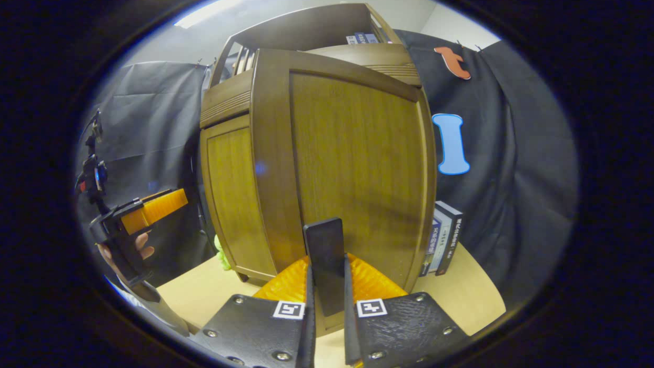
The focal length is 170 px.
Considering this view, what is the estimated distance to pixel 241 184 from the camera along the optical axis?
1.191 feet

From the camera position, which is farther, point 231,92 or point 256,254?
point 256,254

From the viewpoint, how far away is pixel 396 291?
0.074 m

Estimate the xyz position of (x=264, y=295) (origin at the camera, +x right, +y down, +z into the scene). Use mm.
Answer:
(-37, 73, 73)

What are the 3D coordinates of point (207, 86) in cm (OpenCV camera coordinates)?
(-74.2, -68.7, 67.4)

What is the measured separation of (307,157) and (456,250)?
0.795 metres

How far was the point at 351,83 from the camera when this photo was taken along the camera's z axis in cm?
15.9

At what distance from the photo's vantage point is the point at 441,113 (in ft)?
1.817

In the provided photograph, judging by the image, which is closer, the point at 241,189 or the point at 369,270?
the point at 369,270

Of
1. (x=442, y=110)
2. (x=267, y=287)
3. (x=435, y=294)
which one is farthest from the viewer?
(x=442, y=110)

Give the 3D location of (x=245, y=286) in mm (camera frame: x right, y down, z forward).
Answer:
(-296, 421, 454)

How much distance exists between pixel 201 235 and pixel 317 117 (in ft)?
3.379

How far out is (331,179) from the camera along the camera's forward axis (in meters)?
0.166

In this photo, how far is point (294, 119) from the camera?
0.462 ft

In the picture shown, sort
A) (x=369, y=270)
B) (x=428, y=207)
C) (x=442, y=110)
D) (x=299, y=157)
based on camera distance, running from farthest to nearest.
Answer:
(x=442, y=110), (x=428, y=207), (x=299, y=157), (x=369, y=270)

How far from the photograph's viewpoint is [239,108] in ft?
1.035

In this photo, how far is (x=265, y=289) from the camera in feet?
0.264

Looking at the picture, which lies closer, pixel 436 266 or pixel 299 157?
pixel 299 157

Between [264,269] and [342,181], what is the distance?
40.4 cm

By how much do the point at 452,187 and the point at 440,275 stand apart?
0.423 m

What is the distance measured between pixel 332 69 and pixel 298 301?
22.6 centimetres

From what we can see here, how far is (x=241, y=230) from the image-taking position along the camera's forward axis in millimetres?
389

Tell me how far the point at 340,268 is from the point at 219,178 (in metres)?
0.404
